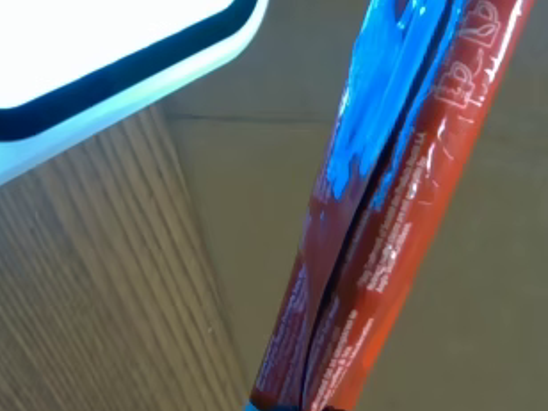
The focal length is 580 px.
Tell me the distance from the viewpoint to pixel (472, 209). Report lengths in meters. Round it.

0.23 meters

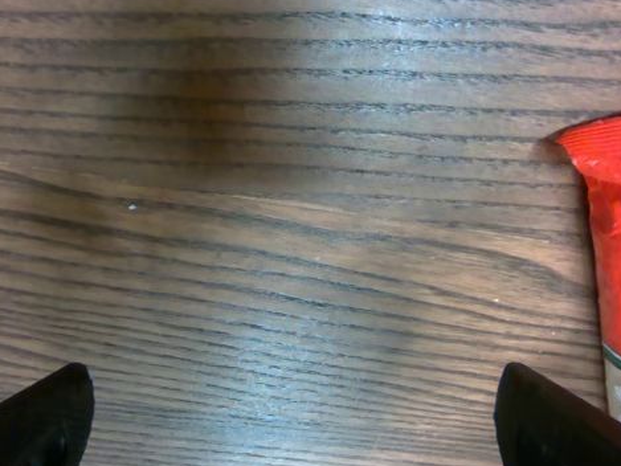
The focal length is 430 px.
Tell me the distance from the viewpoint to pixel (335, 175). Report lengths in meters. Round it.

0.12 meters

